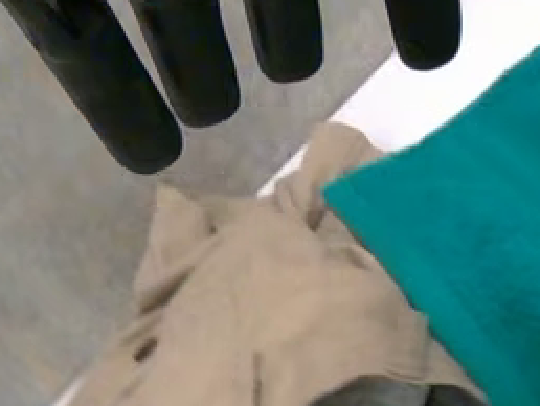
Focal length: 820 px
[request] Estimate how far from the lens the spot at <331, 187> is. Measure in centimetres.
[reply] 46.9cm
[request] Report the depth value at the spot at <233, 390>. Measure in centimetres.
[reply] 34.1cm
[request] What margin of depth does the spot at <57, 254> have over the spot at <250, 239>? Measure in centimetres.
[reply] 21.0cm
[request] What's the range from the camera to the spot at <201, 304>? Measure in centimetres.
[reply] 41.0cm
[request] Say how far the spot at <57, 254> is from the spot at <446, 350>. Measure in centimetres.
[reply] 39.8cm
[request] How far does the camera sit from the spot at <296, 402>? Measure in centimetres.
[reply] 30.3cm
